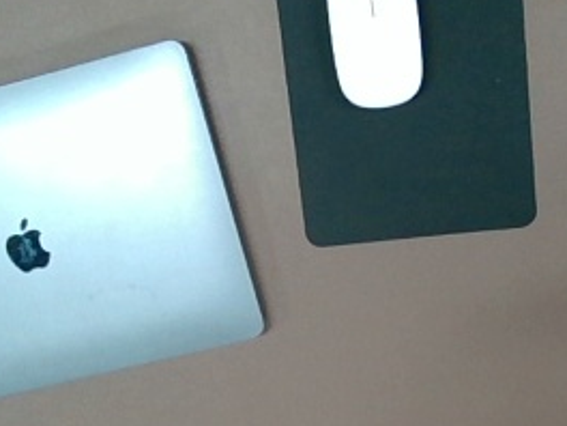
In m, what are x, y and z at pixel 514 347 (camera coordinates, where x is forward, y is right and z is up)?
(0.591, 0.170, -0.098)

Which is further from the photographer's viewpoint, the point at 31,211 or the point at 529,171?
the point at 31,211

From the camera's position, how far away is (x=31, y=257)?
2.069 ft

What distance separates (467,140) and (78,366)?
1.087ft

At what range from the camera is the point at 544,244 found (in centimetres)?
58.0

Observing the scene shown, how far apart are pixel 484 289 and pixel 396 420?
0.393 feet

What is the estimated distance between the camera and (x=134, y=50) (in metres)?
0.60

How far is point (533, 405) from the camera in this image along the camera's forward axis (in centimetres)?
59.4

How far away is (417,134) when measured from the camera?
23.01 inches

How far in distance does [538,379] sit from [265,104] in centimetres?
28.0

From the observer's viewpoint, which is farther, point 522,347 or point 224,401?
point 224,401

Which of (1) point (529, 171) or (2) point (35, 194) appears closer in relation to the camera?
(1) point (529, 171)

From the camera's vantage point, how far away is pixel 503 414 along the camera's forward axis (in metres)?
0.60

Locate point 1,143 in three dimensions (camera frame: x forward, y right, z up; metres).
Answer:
(0.623, -0.195, 0.046)

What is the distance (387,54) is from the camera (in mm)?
563

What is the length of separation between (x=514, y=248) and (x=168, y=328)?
25.9cm

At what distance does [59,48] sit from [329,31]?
0.616ft

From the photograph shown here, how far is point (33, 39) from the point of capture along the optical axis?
24.31 inches

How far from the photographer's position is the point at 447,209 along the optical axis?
1.927 ft

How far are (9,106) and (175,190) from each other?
0.13 m

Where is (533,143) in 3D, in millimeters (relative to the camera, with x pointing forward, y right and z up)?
(573, 174, 49)
